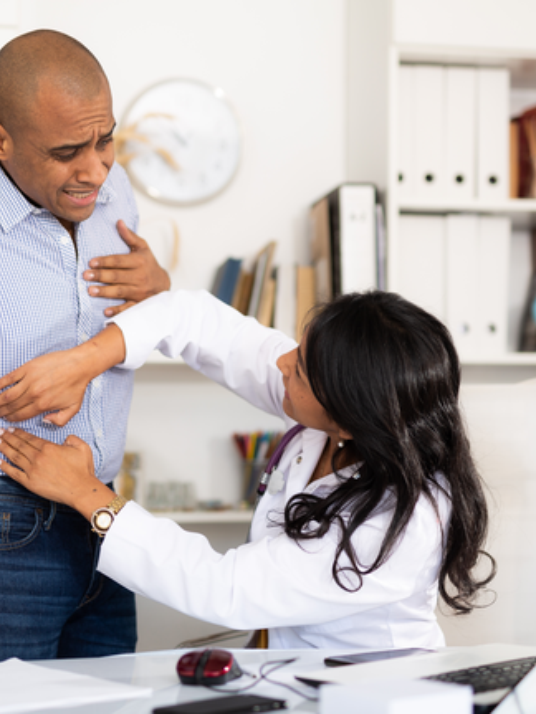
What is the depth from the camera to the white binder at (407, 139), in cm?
243.8
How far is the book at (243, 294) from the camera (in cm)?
251.0
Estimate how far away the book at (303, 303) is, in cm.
253.7
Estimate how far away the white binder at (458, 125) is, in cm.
245.9
